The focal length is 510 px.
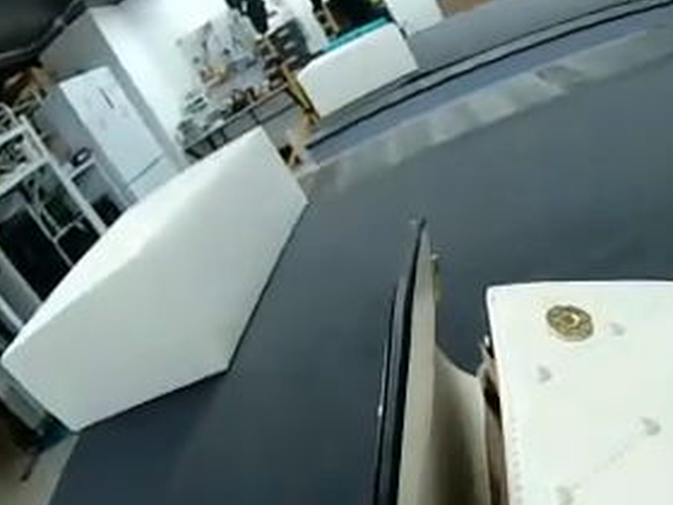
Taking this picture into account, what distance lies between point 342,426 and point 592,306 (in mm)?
205

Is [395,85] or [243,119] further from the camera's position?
[243,119]

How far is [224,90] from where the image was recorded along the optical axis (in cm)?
522.2

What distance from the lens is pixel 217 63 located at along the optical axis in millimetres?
5123

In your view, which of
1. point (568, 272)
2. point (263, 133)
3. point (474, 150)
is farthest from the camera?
point (263, 133)

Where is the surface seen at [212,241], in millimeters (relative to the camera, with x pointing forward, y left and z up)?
(538, 133, 15)

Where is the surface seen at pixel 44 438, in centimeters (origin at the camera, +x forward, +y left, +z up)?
(295.5, 207.8, -116.5)

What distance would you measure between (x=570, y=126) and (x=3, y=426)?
3.532 meters

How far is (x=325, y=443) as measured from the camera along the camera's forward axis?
12.74 inches

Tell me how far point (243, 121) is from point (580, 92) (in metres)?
4.878

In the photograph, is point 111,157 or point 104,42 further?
point 104,42

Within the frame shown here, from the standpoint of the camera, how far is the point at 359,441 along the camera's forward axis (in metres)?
0.308

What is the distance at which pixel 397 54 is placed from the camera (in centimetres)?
143.5

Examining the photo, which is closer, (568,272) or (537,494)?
(537,494)

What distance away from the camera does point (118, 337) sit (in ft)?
1.598

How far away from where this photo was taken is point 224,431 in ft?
1.314

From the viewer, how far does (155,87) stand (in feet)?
16.329

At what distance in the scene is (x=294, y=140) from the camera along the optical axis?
488.8cm

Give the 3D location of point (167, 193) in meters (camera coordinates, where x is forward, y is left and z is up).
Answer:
(0.703, 0.242, 0.091)

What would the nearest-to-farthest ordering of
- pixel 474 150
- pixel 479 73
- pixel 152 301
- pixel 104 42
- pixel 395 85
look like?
1. pixel 152 301
2. pixel 474 150
3. pixel 479 73
4. pixel 395 85
5. pixel 104 42

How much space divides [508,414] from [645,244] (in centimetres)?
24.5

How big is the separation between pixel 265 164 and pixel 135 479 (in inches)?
18.15

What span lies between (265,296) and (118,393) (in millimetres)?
205
